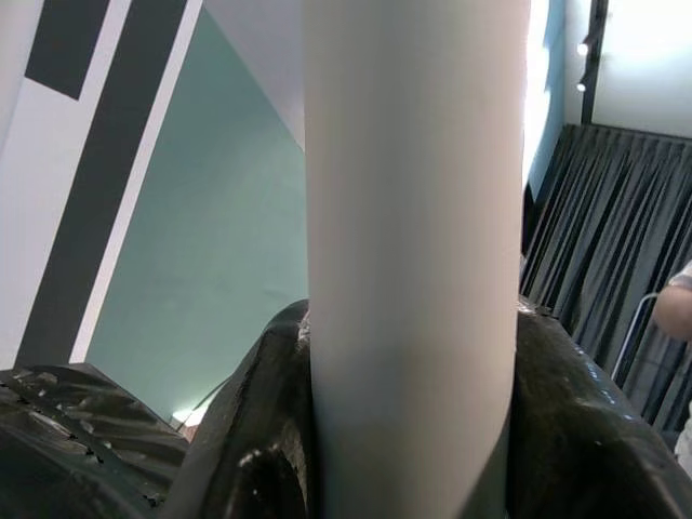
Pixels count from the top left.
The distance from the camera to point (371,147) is 0.056m.
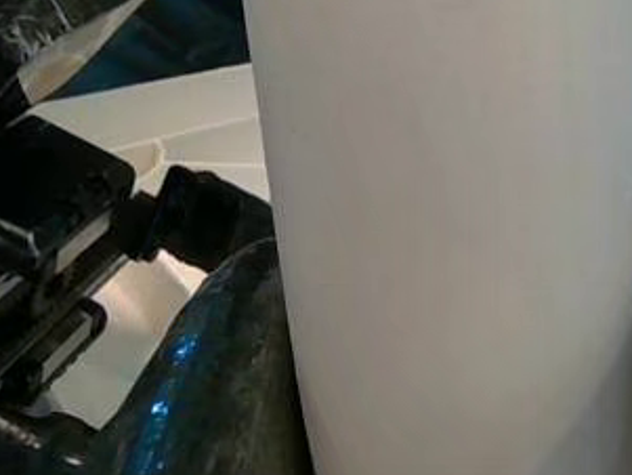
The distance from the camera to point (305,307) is 0.072m.
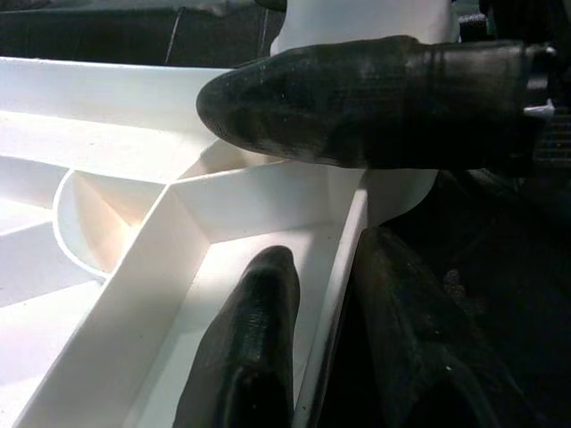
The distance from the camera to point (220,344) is 0.061m.
